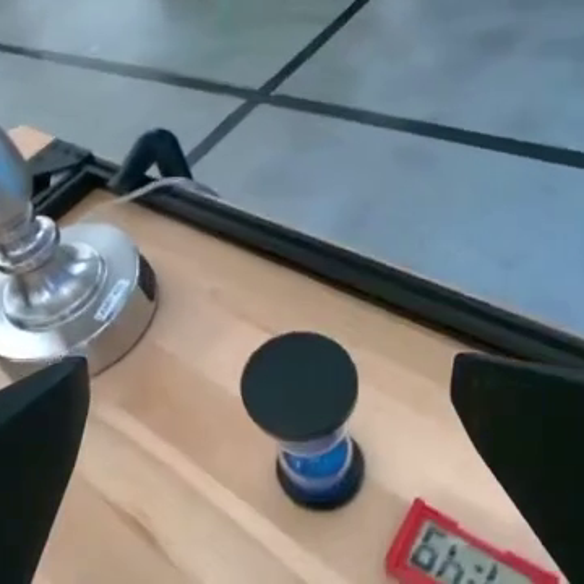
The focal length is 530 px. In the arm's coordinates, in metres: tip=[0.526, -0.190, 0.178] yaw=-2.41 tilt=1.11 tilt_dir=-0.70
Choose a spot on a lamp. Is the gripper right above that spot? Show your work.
Lamp: at (20, 258)
Where the gripper would land: below the image
Error right in the image ≈ -0.173 m
Error up in the image ≈ 0.176 m
Image right, in the arm's axes = (cos(yaw), sin(yaw)) = (cos(-2.41), sin(-2.41)) = (-0.744, -0.668)
Image up, in the arm's axes = (-sin(yaw), cos(yaw)) = (0.668, -0.744)
Move = error right · image right + error up · image up = -0.173 · (-0.744, -0.668) + 0.176 · (0.668, -0.744) = (0.246, -0.015) m
Goal = tip + move = (0.526, -0.190) + (0.246, -0.015) = (0.772, -0.205) m
Distance to move = √(0.246² + (-0.015)²) = 0.246 m
Lined up (within 0.02 m)? 0.246 ≥ 0.02, so no
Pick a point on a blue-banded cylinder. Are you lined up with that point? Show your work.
Blue-banded cylinder: at (304, 417)
Where the gripper would land: below the image
Error right in the image ≈ -0.006 m
Error up in the image ≈ 0.037 m
Image right, in the arm's axes = (cos(yaw), sin(yaw)) = (cos(-2.41), sin(-2.41)) = (-0.744, -0.668)
Image up, in the arm's axes = (-sin(yaw), cos(yaw)) = (0.668, -0.744)
Move = error right · image right + error up · image up = -0.006 · (-0.744, -0.668) + 0.037 · (0.668, -0.744) = (0.029, -0.024) m
Goal = tip + move = (0.526, -0.190) + (0.029, -0.024) = (0.555, -0.214) m
Distance to move = √(0.029² + (-0.024)²) = 0.038 m
Lined up (within 0.02 m)? 0.038 ≥ 0.02, so no
